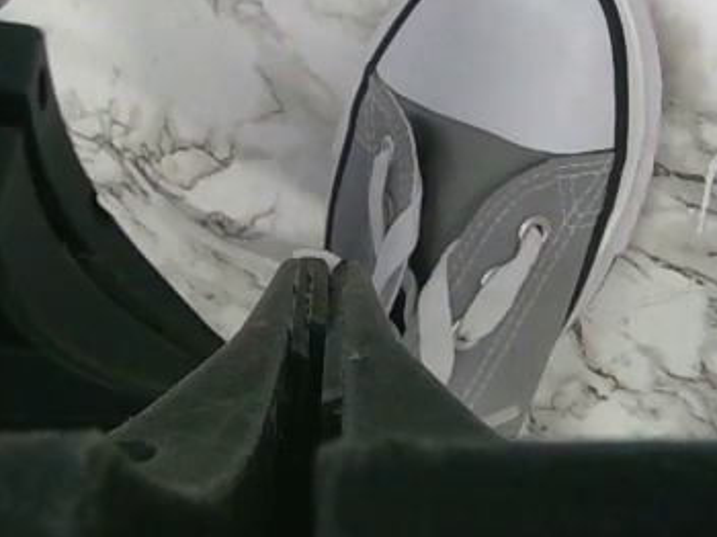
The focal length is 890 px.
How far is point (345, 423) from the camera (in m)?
0.080
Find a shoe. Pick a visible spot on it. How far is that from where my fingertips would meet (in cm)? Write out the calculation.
Where the fingertips would meet: pixel (332, 278), depth ≈ 14.9 cm
Shoe: pixel (500, 128), depth ≈ 23.2 cm
Forward = object depth − fingertip depth = 23.2 − 14.9 = 8.3 cm
Right of the fingertips ≈ 4.1 cm
Down from the fingertips ≈ -2.8 cm
Straight-line distance = √(forward² + right² + down²) = √(8.3² + 4.1² + (-2.8)²) = 9.7 cm
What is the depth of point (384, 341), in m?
0.104
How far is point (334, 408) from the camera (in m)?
0.084
